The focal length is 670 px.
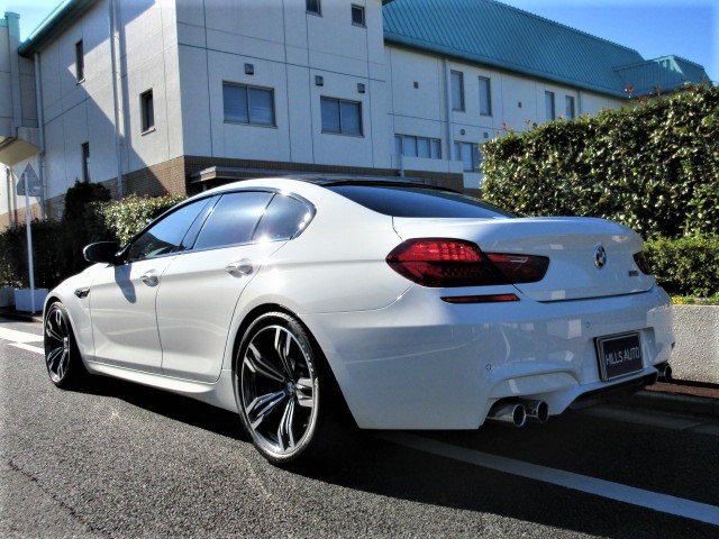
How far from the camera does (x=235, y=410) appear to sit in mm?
3811

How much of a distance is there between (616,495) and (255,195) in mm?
2599

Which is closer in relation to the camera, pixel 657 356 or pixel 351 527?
pixel 351 527

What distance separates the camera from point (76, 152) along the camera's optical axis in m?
22.4

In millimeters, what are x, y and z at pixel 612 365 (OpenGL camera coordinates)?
(1231, -467, -3238)

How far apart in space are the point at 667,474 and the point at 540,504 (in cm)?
84

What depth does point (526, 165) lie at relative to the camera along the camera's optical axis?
26.2 ft

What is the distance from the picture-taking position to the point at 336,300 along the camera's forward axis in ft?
10.5

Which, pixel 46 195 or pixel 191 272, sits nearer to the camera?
pixel 191 272

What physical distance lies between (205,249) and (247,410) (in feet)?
3.54

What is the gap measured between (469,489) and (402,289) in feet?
3.49

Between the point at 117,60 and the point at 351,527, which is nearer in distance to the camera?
the point at 351,527

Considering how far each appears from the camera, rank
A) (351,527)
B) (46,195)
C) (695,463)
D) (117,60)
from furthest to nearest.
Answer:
(46,195)
(117,60)
(695,463)
(351,527)

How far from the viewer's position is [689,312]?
503 cm

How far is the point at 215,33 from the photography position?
679 inches

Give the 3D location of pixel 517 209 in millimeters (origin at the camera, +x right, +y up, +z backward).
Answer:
(1907, 726, -8055)

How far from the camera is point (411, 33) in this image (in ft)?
77.9

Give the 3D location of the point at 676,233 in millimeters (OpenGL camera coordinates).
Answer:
(3262, 375, -6852)

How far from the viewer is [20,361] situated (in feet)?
24.3

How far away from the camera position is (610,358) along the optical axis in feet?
10.6

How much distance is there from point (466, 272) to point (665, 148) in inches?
189

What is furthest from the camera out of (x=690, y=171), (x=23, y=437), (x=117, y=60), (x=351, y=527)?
(x=117, y=60)

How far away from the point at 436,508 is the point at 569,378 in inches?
33.2
